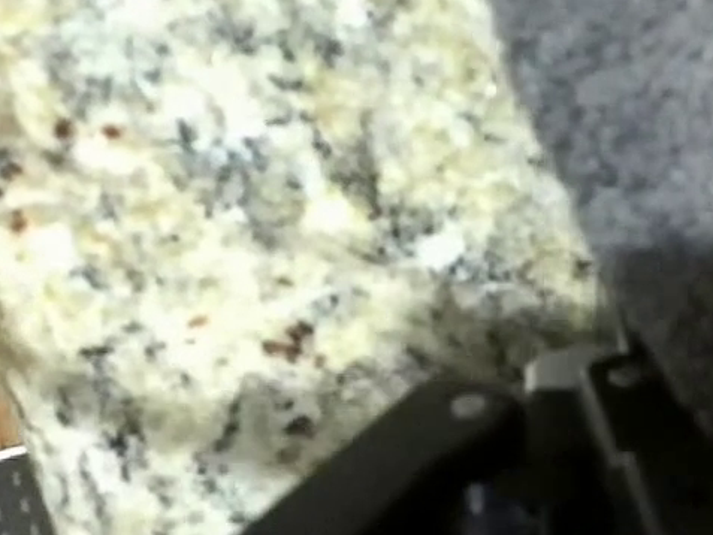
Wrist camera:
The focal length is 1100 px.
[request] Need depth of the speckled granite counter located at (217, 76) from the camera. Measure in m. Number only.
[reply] 0.163
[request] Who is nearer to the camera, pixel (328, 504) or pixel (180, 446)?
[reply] pixel (328, 504)
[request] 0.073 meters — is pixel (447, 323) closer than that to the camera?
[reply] no
